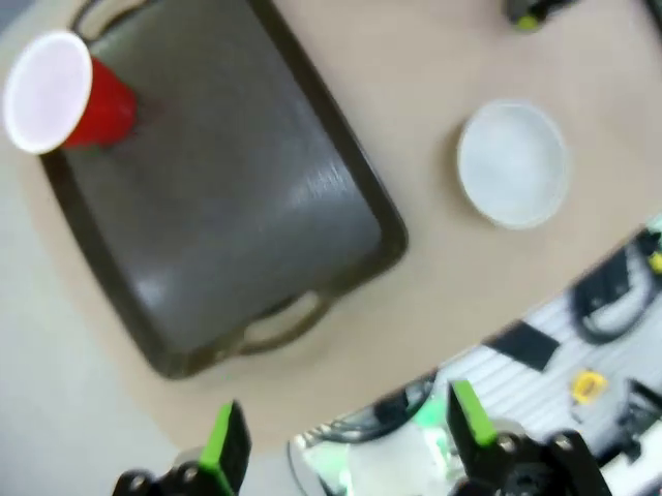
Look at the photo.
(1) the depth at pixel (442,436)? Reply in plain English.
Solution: Roughly 549mm from the viewpoint.
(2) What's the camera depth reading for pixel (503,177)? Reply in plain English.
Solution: Approximately 324mm.
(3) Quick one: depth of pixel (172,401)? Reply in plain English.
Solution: About 370mm.
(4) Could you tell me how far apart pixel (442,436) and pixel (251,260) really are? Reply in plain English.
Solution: It comes to 442mm.
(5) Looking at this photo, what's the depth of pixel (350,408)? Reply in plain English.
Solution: It's roughly 389mm from the lens.
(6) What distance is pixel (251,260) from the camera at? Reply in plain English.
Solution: 352mm from the camera.
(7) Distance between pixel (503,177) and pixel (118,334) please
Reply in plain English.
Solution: Straight line: 421mm.
